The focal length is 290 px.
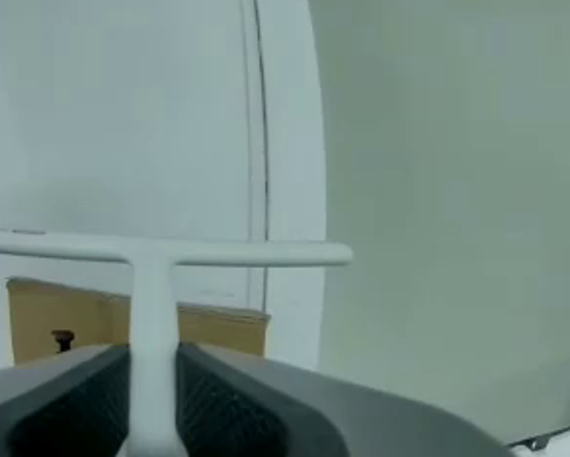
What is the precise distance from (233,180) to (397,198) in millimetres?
327

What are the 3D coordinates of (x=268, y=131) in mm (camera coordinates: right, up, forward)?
(-22, 163, 497)

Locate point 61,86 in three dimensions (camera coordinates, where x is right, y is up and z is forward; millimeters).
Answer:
(-471, 324, 477)

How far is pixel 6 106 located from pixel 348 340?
3.191 ft

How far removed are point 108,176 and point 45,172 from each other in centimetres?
17.2

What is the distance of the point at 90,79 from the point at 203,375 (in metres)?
0.653

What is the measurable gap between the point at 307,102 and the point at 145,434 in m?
0.498

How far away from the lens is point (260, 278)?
0.517m

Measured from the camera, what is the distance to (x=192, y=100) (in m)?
0.501

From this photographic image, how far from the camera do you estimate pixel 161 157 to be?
503 millimetres

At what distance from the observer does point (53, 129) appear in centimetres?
48.2

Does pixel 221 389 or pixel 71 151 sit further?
pixel 71 151

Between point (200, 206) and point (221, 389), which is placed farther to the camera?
point (200, 206)

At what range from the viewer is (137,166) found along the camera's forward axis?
1.642 ft

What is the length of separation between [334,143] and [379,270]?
262 mm

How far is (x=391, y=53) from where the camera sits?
1.978 feet

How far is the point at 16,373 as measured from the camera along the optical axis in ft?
0.182

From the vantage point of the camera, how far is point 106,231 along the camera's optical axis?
1.653ft

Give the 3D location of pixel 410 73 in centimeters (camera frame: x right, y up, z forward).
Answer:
(28.3, 31.2, 60.6)

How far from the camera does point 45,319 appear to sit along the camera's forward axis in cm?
48.7
